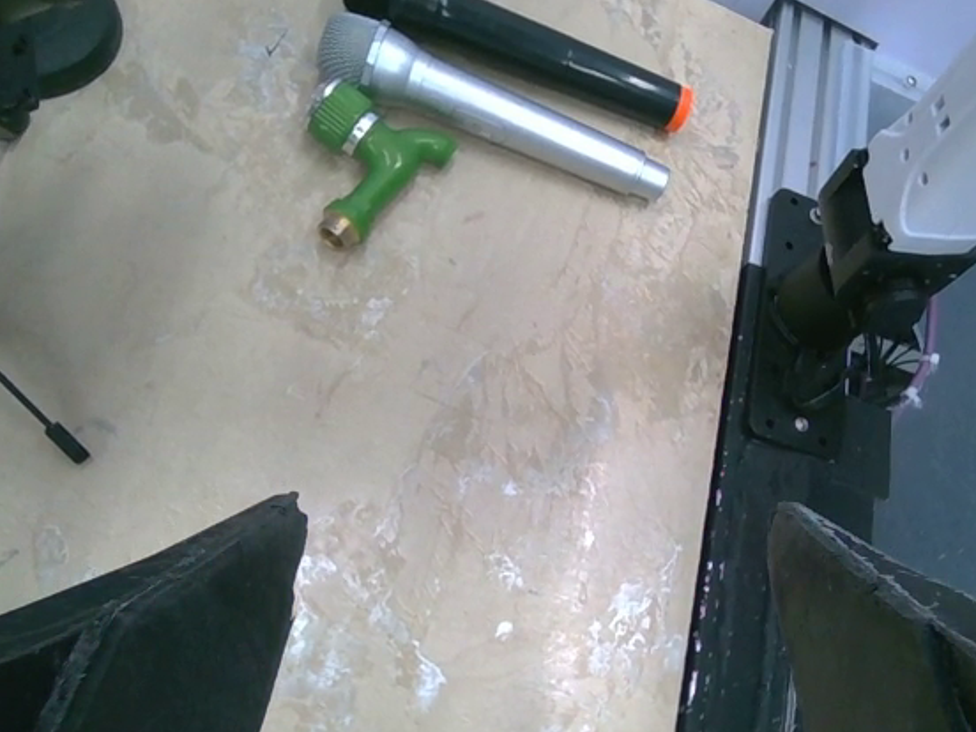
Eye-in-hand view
is the black microphone seen at column 635, row 98 left of my fingertips? (Y/N)
N
How should the gripper move laterally to back off from the green fitting: to the right or to the left?
right
Would the fingertips overshoot the green fitting if the gripper advanced 20 cm? (Y/N)
N
